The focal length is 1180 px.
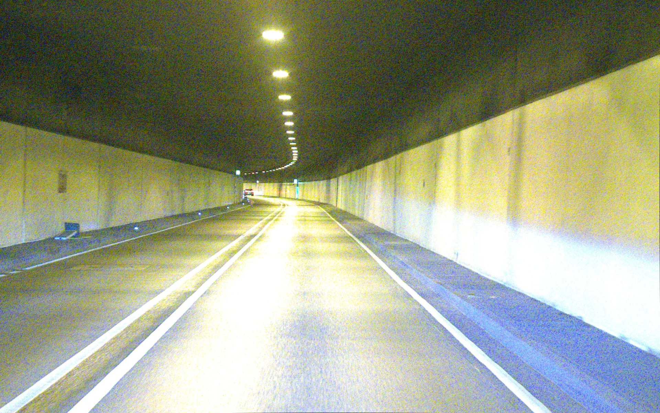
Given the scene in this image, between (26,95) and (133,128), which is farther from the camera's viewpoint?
(133,128)

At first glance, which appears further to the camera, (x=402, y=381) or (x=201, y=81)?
(x=201, y=81)

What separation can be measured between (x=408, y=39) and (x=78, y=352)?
1537 centimetres

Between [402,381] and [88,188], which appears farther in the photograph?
[88,188]

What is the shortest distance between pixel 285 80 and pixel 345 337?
2306cm

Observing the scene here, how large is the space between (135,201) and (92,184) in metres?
8.43

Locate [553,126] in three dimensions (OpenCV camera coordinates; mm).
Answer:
(2931, -976, 15266)

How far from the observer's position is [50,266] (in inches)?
926

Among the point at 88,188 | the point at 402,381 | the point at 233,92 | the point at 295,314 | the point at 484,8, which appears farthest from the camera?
the point at 233,92

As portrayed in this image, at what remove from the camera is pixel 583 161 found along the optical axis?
44.0 feet

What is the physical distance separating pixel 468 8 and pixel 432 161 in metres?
9.80

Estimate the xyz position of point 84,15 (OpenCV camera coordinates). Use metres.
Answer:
(-4.69, -3.57, 22.68)

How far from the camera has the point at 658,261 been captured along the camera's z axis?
10.3 metres

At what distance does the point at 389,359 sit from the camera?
1108cm

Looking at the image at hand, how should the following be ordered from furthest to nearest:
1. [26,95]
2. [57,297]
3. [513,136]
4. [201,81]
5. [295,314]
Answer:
[201,81] → [26,95] → [513,136] → [57,297] → [295,314]

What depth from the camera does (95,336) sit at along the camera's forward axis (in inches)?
501

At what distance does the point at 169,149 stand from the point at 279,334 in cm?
3978

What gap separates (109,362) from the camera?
10.6 meters

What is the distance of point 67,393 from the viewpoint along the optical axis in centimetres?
912

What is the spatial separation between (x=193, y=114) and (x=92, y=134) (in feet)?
61.1

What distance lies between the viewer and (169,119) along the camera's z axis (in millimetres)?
51838

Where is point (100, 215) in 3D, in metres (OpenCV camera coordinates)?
(-6.92, 0.41, 35.88)

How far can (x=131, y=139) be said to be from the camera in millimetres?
41430
